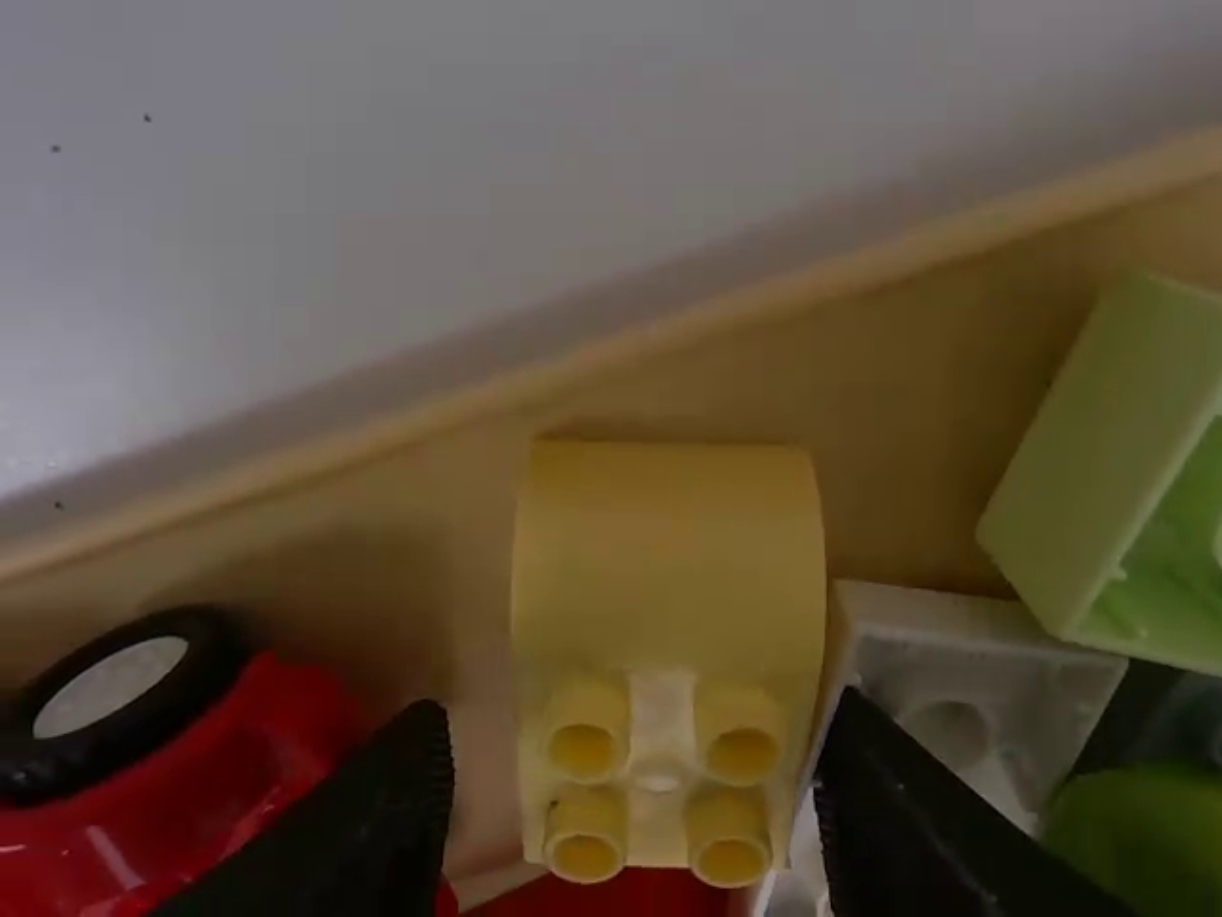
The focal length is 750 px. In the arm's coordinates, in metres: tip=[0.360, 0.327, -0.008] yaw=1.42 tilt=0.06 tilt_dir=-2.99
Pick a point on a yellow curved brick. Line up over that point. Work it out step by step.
Yellow curved brick: at (667, 554)
Where the gripper would land: (631, 736)
Offset right in the picture ≈ 0.004 m
Offset up in the picture ≈ 0.030 m
Picture right, in the arm's axes = (cos(yaw), sin(yaw)) = (cos(1.42), sin(1.42)) = (0.150, 0.989)
Picture up, in the arm's axes = (-sin(yaw), cos(yaw)) = (-0.989, 0.150)
Move = offset right * picture right + offset up * picture up = 0.004 * (0.150, 0.989) + 0.030 * (-0.989, 0.150) = (-0.029, 0.008) m
New position = tip + move = (0.360, 0.327) + (-0.029, 0.008) = (0.331, 0.335) m
Distance to move = sqrt((-0.029)^2 + 0.008^2) = 0.030 m
Already lined up (within 0.02 m)? 0.030 >= 0.02, so no
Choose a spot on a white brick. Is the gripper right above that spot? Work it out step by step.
White brick: at (953, 696)
Where the gripper would land: (631, 736)
Offset right in the picture ≈ 0.039 m
Offset up in the picture ≈ 0.007 m
Picture right, in the arm's axes = (cos(yaw), sin(yaw)) = (cos(1.42), sin(1.42)) = (0.150, 0.989)
Picture up, in the arm's axes = (-sin(yaw), cos(yaw)) = (-0.989, 0.150)
Move = offset right * picture right + offset up * picture up = 0.039 * (0.150, 0.989) + 0.007 * (-0.989, 0.150) = (-0.001, 0.040) m
New position = tip + move = (0.360, 0.327) + (-0.001, 0.040) = (0.359, 0.367) m
Distance to move = sqrt((-0.001)^2 + 0.040^2) = 0.040 m
Lined up (within 0.02 m)? 0.040 >= 0.02, so no
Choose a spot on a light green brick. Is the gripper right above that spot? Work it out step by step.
Light green brick: at (1106, 459)
Where the gripper would land: (631, 736)
Offset right in the picture ≈ 0.046 m
Offset up in the picture ≈ 0.040 m
Picture right, in the arm's axes = (cos(yaw), sin(yaw)) = (cos(1.42), sin(1.42)) = (0.150, 0.989)
Picture up, in the arm's axes = (-sin(yaw), cos(yaw)) = (-0.989, 0.150)
Move = offset right * picture right + offset up * picture up = 0.046 * (0.150, 0.989) + 0.040 * (-0.989, 0.150) = (-0.033, 0.051) m
New position = tip + move = (0.360, 0.327) + (-0.033, 0.051) = (0.327, 0.378) m
Distance to move = sqrt((-0.033)^2 + 0.051^2) = 0.061 m
Lined up (within 0.02 m)? 0.061 >= 0.02, so no
